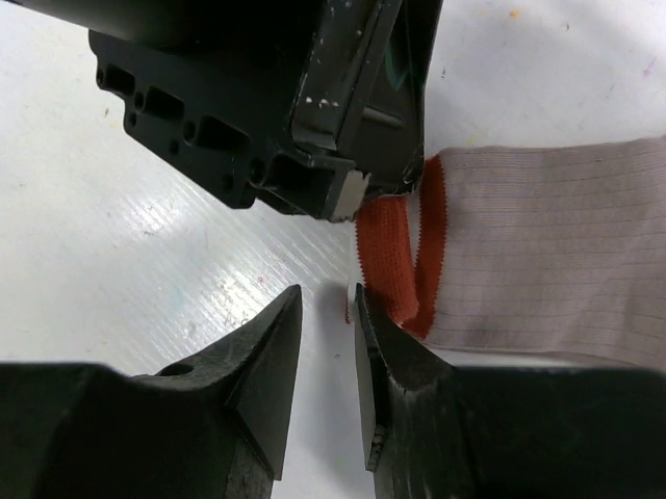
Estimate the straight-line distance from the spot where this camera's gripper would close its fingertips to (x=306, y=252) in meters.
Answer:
0.029

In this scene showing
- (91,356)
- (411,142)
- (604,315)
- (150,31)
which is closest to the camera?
(150,31)

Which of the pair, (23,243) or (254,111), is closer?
(254,111)

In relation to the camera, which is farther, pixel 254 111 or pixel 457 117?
pixel 457 117

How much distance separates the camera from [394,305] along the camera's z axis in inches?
5.98

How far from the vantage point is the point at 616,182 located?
15.4 centimetres

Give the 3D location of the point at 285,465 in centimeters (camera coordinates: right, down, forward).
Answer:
(-2.2, 8.7, 16.3)

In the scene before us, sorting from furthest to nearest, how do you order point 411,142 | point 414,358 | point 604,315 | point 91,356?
point 91,356 → point 604,315 → point 411,142 → point 414,358

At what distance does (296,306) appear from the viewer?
0.133 meters

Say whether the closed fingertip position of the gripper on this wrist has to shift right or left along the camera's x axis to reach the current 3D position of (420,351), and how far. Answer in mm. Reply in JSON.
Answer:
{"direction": "right", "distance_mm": 23}

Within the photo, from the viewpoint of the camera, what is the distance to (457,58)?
0.564 ft

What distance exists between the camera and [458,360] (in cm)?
16.0

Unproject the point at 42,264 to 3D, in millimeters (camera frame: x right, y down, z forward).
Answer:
(-136, 8, 183)

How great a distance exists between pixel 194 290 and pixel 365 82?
132 millimetres

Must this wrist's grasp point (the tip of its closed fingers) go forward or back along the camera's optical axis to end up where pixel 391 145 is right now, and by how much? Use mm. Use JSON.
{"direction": "back", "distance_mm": 28}

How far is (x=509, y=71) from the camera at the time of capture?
0.169 metres

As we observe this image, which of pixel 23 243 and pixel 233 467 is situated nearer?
pixel 233 467

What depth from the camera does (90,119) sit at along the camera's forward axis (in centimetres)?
18.8

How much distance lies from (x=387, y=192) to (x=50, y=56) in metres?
0.181

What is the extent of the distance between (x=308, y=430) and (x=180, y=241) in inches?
3.77

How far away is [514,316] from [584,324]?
1.04 inches

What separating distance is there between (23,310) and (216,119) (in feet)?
0.566

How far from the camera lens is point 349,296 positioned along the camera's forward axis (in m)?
0.167

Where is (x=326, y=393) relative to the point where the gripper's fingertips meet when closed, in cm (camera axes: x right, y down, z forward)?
(-0.1, 4.0, 1.5)

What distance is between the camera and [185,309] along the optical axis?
0.571ft

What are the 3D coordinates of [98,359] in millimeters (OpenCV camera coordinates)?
(-106, 49, 176)

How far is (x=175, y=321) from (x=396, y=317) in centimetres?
9.4
